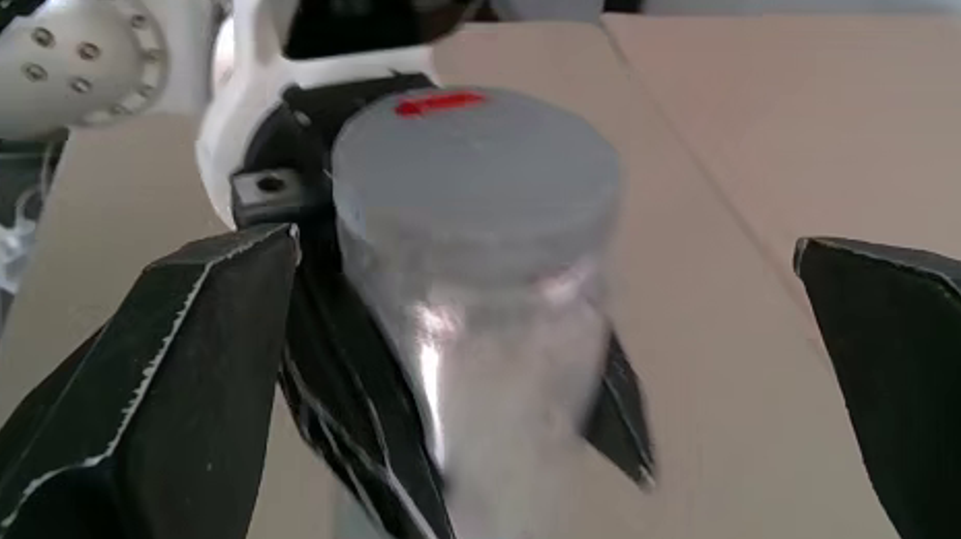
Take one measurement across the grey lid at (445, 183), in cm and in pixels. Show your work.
Real size ≈ 4.2 cm
Edges: (334, 178), (619, 191)
Size in the image = √((619 − 334)² + (191 − 178)²) = 285 px
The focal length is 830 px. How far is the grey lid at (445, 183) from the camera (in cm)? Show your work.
Depth = focal length × real size ÷ size in the image = 830 × 4.2 ÷ 285 = 12.2 cm
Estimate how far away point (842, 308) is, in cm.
9.4
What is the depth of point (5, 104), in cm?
25.7
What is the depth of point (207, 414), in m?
0.072
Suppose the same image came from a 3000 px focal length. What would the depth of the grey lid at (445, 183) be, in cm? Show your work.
Depth = focal length × real size ÷ size in the image = 3000 × 4.2 ÷ 285 = 44.2 cm
